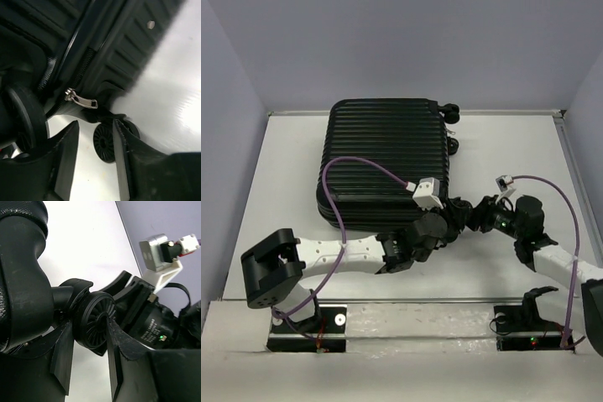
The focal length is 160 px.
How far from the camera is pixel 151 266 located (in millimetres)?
210

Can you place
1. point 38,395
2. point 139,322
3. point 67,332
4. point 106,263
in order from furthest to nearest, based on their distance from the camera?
point 106,263
point 139,322
point 67,332
point 38,395

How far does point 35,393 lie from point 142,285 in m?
0.172

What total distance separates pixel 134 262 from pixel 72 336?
0.527 m

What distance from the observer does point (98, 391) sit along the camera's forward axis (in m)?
0.344

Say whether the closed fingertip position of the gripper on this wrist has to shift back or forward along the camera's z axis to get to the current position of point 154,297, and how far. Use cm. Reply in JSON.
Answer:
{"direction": "forward", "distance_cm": 5.1}

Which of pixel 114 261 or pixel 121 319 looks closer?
pixel 121 319

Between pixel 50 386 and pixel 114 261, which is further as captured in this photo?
pixel 114 261

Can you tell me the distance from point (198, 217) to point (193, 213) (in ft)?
0.066

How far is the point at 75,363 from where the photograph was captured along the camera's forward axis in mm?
330

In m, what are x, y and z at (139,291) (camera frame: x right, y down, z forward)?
(0.049, -0.013, 0.205)

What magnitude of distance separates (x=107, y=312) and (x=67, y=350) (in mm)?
69

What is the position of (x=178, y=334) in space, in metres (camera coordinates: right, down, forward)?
(0.102, 0.043, 0.210)

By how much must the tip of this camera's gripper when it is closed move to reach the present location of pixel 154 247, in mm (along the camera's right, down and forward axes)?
(73, -83, 47)

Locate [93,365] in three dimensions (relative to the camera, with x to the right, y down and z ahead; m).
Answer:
(-0.015, 0.141, 0.357)

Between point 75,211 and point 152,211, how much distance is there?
0.318 m

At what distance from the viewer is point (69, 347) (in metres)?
0.122

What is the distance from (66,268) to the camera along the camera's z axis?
1.262ft

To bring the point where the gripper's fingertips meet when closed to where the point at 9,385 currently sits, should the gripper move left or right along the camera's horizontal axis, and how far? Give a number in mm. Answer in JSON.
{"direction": "left", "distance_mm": 19}

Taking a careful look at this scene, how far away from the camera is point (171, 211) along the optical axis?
0.572 m

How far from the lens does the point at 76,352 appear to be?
0.341 metres

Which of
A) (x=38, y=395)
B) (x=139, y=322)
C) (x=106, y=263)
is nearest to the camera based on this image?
(x=38, y=395)

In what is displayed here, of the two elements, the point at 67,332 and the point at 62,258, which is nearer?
the point at 67,332

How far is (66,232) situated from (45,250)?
9.7cm

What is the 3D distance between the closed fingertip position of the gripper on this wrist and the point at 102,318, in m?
0.019

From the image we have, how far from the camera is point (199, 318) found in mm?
195

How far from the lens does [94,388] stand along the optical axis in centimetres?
33.9
